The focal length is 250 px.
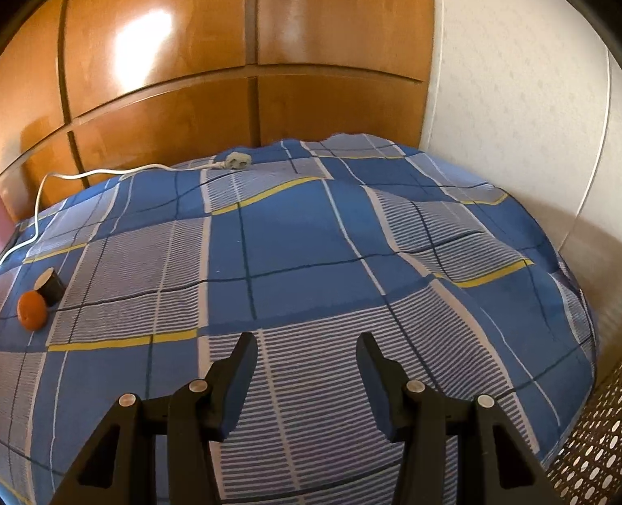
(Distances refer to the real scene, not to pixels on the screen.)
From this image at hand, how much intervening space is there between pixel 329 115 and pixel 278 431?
51.8 centimetres

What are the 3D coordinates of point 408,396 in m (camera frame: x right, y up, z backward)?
(0.032, -0.045, -0.066)

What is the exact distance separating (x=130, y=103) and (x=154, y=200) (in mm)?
247

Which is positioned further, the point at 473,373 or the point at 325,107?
the point at 325,107

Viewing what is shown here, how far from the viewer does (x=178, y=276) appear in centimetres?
19.3

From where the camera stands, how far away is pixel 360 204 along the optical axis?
24.5 centimetres

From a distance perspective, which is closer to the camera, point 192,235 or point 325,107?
point 192,235

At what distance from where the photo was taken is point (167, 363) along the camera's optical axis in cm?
13.1

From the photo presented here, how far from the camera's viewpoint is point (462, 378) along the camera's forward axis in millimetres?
113

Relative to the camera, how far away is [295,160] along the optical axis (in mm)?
389

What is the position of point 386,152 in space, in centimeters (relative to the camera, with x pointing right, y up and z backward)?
(14.5, 19.4, -43.8)

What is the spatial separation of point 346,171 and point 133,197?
327mm

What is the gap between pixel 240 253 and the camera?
0.217 meters

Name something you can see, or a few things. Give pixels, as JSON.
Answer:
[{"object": "loose orange", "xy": [33, 311]}]

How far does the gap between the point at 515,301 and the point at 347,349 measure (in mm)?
169

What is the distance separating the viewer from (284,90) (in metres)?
0.403

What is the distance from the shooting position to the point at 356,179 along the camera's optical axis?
0.345 metres

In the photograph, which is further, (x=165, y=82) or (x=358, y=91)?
(x=358, y=91)
